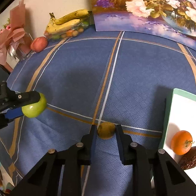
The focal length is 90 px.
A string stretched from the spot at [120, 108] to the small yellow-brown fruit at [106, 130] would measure 43 mm.
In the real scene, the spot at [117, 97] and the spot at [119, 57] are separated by 96 mm, point to point.
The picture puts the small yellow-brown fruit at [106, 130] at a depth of 114 mm.
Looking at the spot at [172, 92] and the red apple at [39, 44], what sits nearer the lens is the spot at [172, 92].
